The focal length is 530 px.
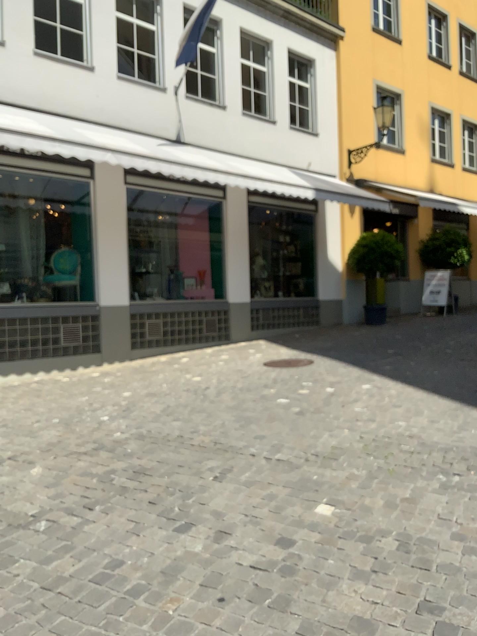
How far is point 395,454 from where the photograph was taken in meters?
3.84

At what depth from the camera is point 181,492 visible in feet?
10.7

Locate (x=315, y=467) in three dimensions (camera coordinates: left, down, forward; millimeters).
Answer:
(-517, 1026, 3623)

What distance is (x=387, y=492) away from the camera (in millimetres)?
3195

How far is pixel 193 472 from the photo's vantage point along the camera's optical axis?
140 inches

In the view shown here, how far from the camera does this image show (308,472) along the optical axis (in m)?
3.53

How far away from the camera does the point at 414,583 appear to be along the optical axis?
2275 mm

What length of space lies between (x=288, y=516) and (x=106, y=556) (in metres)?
0.97

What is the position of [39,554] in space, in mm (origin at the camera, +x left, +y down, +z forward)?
(963, 1147, 2570)

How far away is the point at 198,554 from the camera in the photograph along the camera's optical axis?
2.54m

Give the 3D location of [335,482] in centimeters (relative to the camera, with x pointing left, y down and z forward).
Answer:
(-60, 105, 336)

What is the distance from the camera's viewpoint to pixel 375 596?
220 centimetres

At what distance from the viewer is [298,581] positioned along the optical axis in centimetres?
231

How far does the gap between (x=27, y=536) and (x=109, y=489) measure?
637mm
